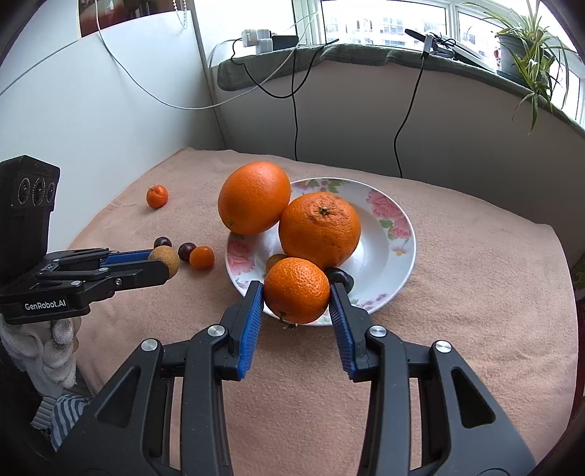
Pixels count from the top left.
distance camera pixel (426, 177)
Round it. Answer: about 40 cm
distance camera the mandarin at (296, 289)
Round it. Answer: about 11 cm
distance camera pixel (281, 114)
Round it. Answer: about 47 cm
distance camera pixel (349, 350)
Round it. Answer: about 7 cm
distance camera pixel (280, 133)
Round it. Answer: about 51 cm
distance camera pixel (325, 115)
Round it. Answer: about 42 cm
